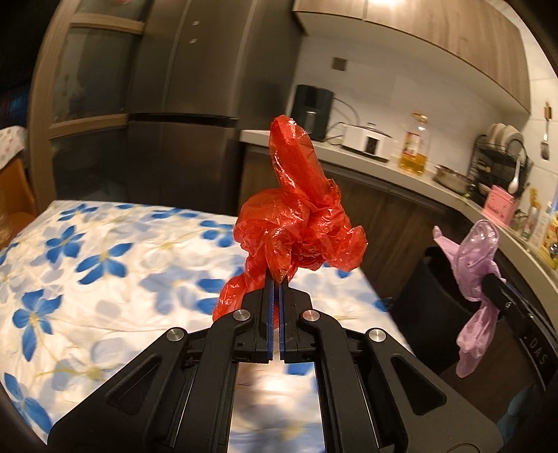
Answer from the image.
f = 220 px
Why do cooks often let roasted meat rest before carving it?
Resting helps the meat hold on to its juices, so less runs out when it is cut.
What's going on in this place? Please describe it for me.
This looks like a kitchen, with a table in front of a curved counter and wooden cabinets. A black gripper reaches in from the bottom, with a crumpled piece of red plastic at its tip. The counter holds small appliances, a bottle of amber liquid and a rack of dishes.
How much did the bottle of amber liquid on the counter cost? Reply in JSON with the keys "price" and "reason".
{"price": null, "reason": "The photo doesn't show what the bottle cost."}
What's the distance to the point at (340,174) from the camera position in inches? Answer in JSON.
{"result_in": 30.9}
The point at (119,314) vs the point at (130,350), which is nearer the lens? Answer in JSON.
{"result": "point at (130,350)"}
Which lies at a shorter distance from the camera: the crumpled red plastic bag at (296,223) or the flowered tablecloth at (105,265)? Answer in JSON.
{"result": "crumpled red plastic bag"}
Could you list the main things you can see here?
Tablecloth, crumpled plastic, gripper, counter, cabinets, dish rack, bottle
